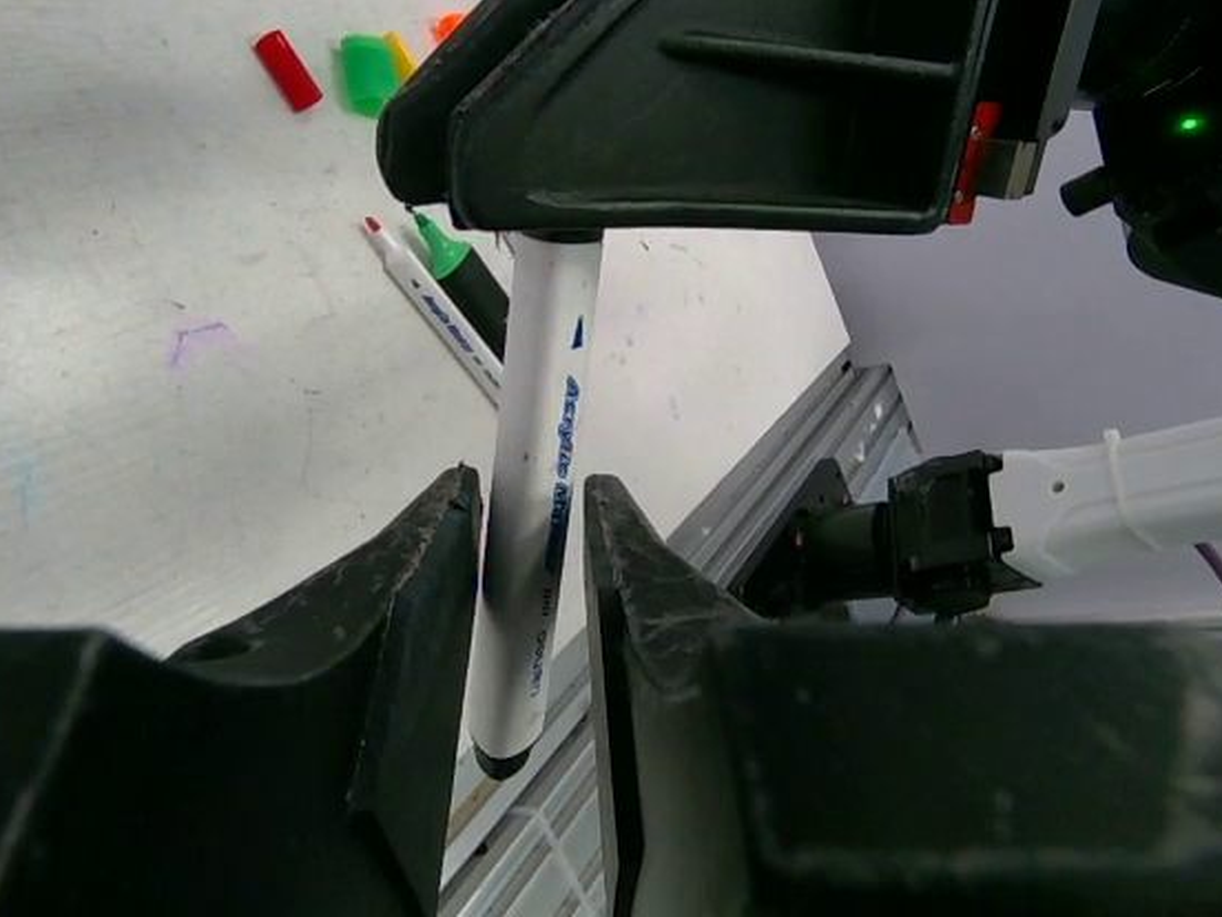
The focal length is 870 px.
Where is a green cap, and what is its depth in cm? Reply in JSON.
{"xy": [368, 74], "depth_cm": 37.5}
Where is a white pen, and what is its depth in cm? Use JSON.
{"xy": [408, 273], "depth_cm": 37.0}
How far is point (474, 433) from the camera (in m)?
0.39
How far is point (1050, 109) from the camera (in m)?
0.14
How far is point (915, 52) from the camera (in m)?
0.13
